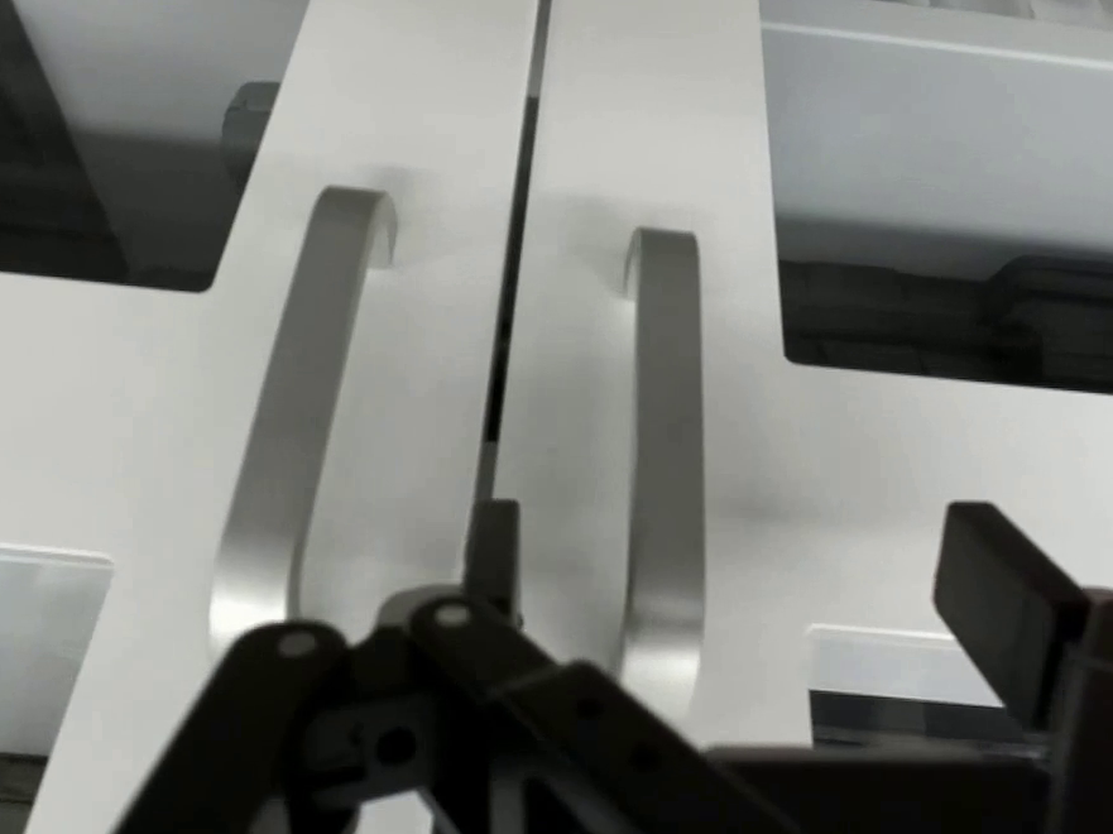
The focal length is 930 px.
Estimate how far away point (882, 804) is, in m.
0.089
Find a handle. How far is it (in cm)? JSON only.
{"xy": [351, 217], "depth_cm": 19.3}
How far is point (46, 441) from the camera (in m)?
0.184
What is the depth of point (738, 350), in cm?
21.1
